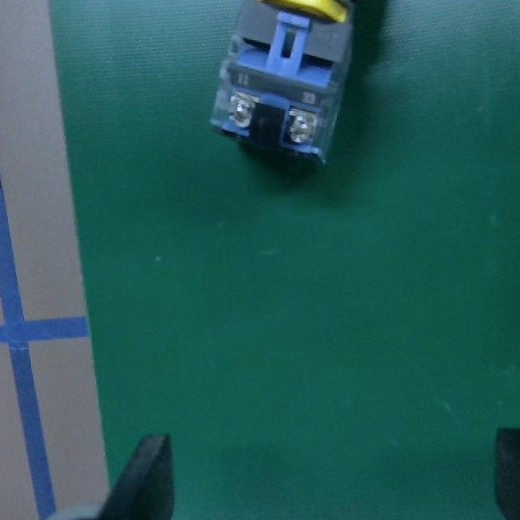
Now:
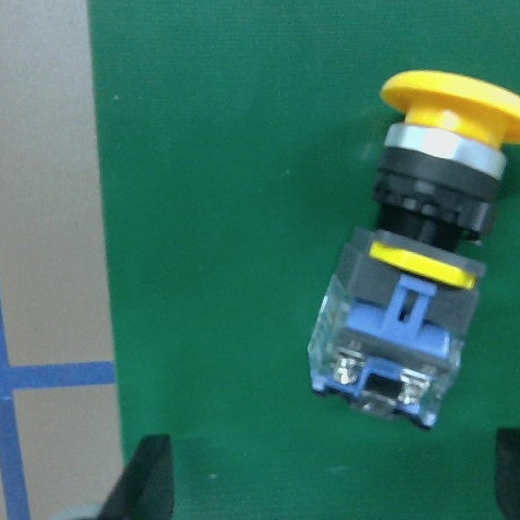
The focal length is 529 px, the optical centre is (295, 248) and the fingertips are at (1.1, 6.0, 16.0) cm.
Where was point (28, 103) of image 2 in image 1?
[30, 88]
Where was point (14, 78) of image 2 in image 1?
[18, 67]
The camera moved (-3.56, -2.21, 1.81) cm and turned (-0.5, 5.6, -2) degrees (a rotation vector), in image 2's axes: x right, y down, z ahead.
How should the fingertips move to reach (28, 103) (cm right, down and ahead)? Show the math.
In image 1: (30, 88)
Lens distortion: small
Corrected for the turn = (30, 88) rotated by (0.5, -5.6, 2) degrees = (-33, 63)
Parallax in x = -33 - 28 = -61 px
Pixels from centre = -33 - 295 = -328 px
Depth = (focal length * move right - pixels from centre * move ahead) / parallax = (529 * (-3.56) - (-328) * 1.81) / (-61) = (-1883.24 - (-593.68)) / (-61) = -1289.56 / (-61) = 21.1 cm
Right of the camera = (x - centre x) * depth / focal length = (28 - 295) * 21.1 / 529 = -10.6 cm
Down from the camera = (y - centre y) * depth / focal length = (103 - 248) * 21.1 / 529 = -5.8 cm
Offset = (right, down, depth) - fingertips = (-10.6, -5.8, 21.1) - (1.1, 6.0, 16.0) = (-11.7, -11.8, 5.1) cm
Between the fingers? no
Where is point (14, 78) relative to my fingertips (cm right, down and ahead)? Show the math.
In image 1: (18, 67)
Lens distortion: small
Corrected for the turn = (18, 67) rotated by (0.5, -5.6, 2) degrees = (-46, 40)
Parallax in x = -46 - 14 = -60 px
Pixels from centre = -46 - 295 = -341 px
Depth = (focal length * move right - pixels from centre * move ahead) / parallax = (529 * (-3.56) - (-341) * 1.81) / (-60) = (-1883.24 - (-617.21)) / (-60) = -1266.03 / (-60) = 21.1 cm
Right of the camera = (x - centre x) * depth / focal length = (14 - 295) * 21.1 / 529 = -11.2 cm
Down from the camera = (y - centre y) * depth / focal length = (78 - 248) * 21.1 / 529 = -6.8 cm
Offset = (right, down, depth) - fingertips = (-11.2, -6.8, 21.1) - (1.1, 6.0, 16.0) = (-12.3, -12.8, 5.1) cm
Between the fingers? no
